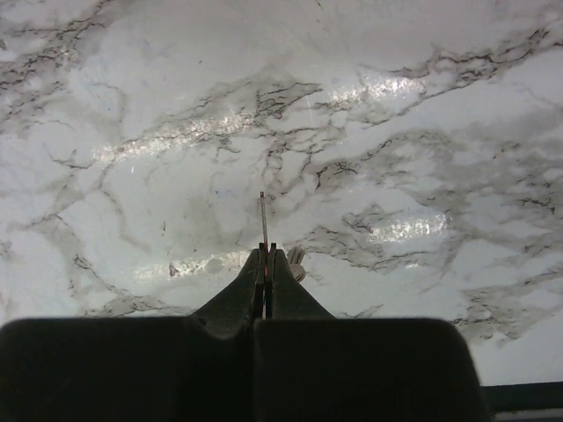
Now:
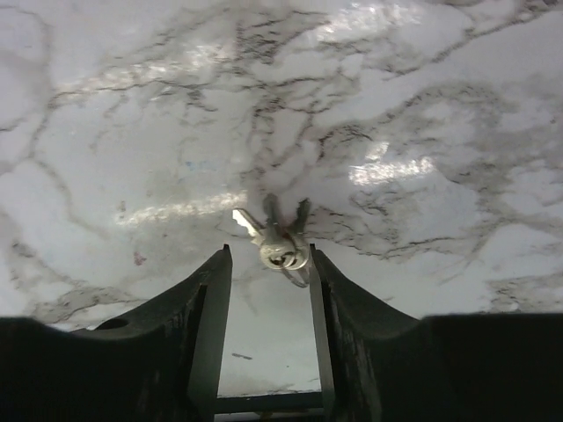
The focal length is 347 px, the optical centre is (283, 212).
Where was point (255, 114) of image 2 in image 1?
[268, 154]
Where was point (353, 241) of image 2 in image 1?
[346, 255]
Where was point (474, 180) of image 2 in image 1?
[439, 203]
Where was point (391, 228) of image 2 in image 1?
[376, 243]
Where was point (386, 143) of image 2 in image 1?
[368, 175]
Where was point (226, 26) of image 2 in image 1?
[248, 93]
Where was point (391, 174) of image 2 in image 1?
[373, 199]
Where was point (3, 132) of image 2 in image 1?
[82, 169]
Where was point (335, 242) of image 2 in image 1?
[332, 255]
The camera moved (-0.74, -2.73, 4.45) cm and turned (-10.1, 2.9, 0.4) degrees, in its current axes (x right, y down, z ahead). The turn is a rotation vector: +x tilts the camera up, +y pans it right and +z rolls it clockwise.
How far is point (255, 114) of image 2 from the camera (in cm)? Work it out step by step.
In image 1: (268, 154)
Lens distortion: small
Without the rotation = (268, 154) rotated by (10.1, -2.9, -0.4) degrees = (249, 88)
Parallax in y = 88 - 114 = -26 px
Pixels from centre = 88 - 212 = -124 px
Depth = (focal length × move down - pixels from centre × move ahead) / parallax = (347 × (-2.73) - (-124) × 4.45) / (-26) = (-947.31 - (-551.8)) / (-26) = -395.51 / (-26) = 15.2 cm
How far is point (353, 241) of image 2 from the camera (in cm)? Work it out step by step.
In image 1: (346, 255)
Lens distortion: small
Without the rotation = (346, 255) rotated by (10.1, -2.9, -0.4) degrees = (328, 193)
Parallax in y = 193 - 241 = -48 px
Pixels from centre = 193 - 212 = -19 px
Depth = (focal length × move down - pixels from centre × move ahead) / parallax = (347 × (-2.73) - (-19) × 4.45) / (-48) = (-947.31 - (-84.55)) / (-48) = -862.76 / (-48) = 18.0 cm
